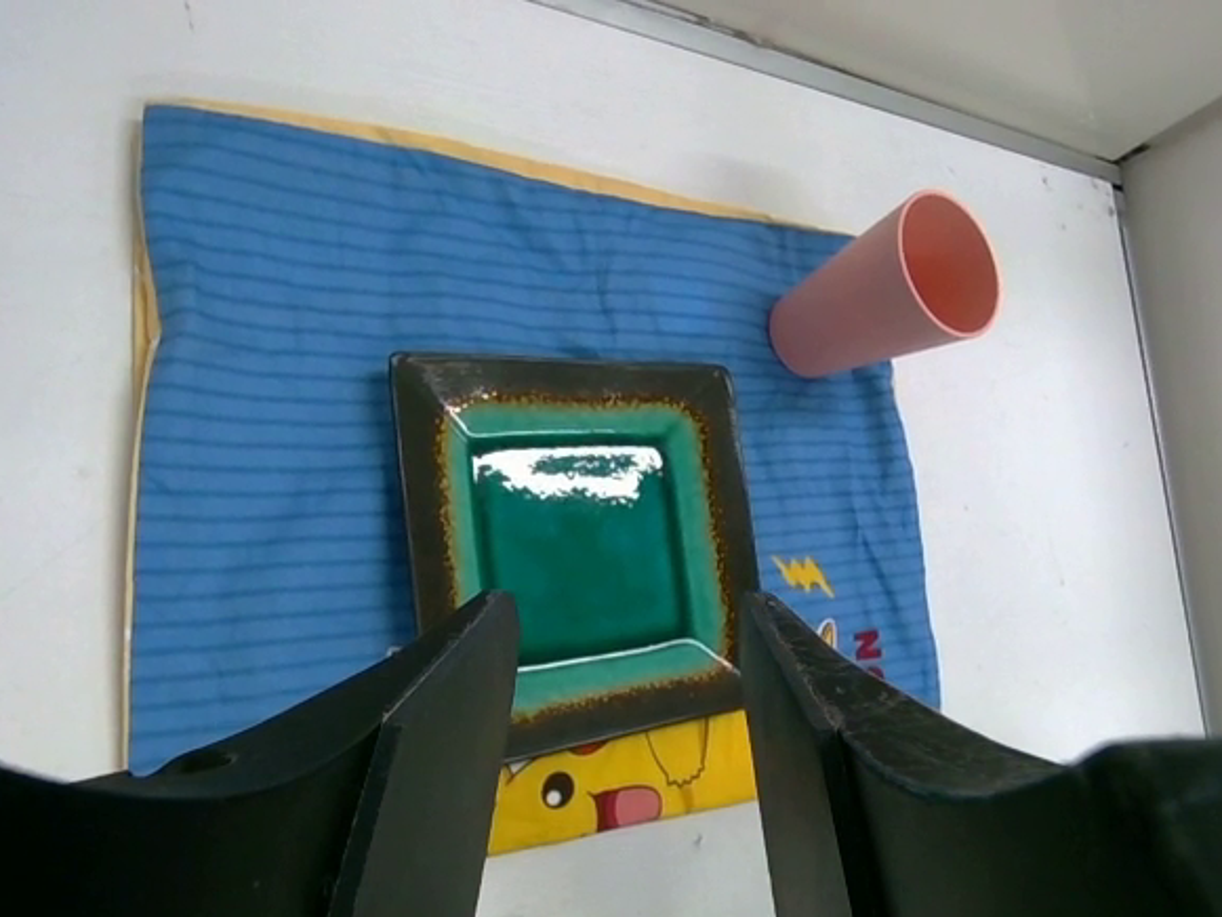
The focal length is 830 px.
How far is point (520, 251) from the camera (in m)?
0.464
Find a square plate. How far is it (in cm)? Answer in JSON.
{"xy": [573, 484], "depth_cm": 45.5}
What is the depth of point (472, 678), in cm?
11.4
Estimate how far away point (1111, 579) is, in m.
0.714
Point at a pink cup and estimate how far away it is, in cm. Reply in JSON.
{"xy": [876, 299], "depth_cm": 46.3}
